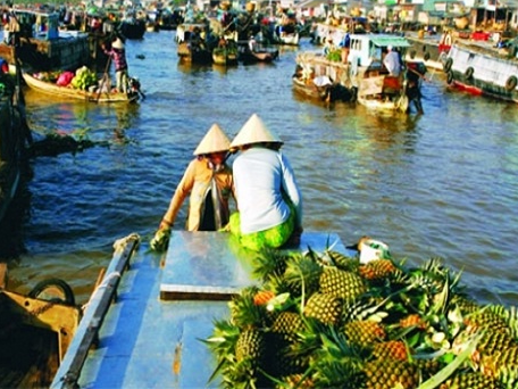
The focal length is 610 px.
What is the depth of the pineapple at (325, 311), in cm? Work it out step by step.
Edges: (306, 302), (342, 314)
True span ≈ 19.6 cm
Apparent span = √((342 - 306)² + (314 - 302)²) = 38 px
Depth = focal length · true span / apparent span = 610 · 19.6 / 38 = 314.6 cm
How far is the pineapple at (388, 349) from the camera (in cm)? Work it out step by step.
Edges: (373, 349), (409, 352)
True span ≈ 16.8 cm
Apparent span = √((409 - 373)² + (352 - 349)²) = 36 px
Depth = focal length · true span / apparent span = 610 · 16.8 / 36 = 284.7 cm
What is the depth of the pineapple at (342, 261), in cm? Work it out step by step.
Edges: (324, 253), (359, 265)
True span ≈ 23.6 cm
Apparent span = √((359 - 324)² + (265 - 253)²) = 37 px
Depth = focal length · true span / apparent span = 610 · 23.6 / 37 = 389.1 cm
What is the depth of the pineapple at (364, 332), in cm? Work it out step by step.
Edges: (343, 333), (386, 334)
True span ≈ 21.0 cm
Apparent span = √((386 - 343)² + (334 - 333)²) = 43 px
Depth = focal length · true span / apparent span = 610 · 21.0 / 43 = 297.9 cm
